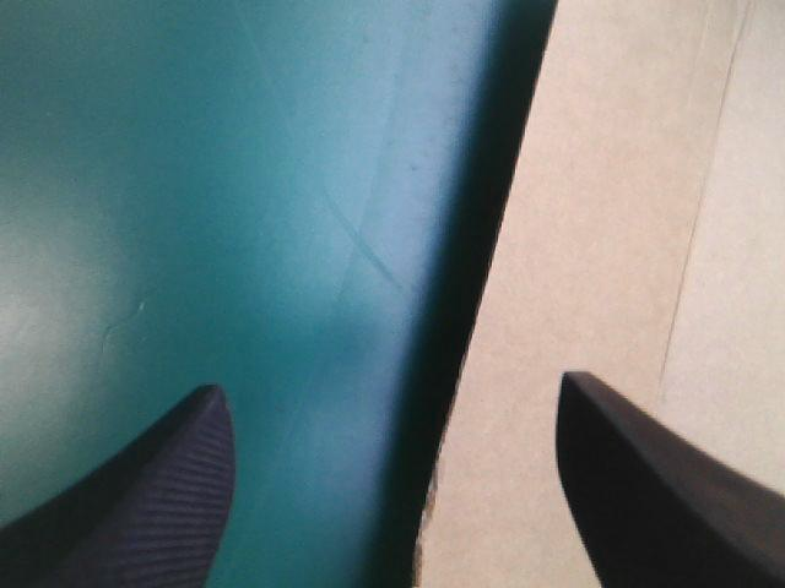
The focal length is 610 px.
If this photo were cropped to just its left half, would most of the faintly scratched teal-green cover at [254, 189] survive the crop?
Answer:
Yes.
Would you be wrong to say the faintly scratched teal-green cover at [254, 189] is in neither the centre nor the left of the picture?
Answer:
Yes.
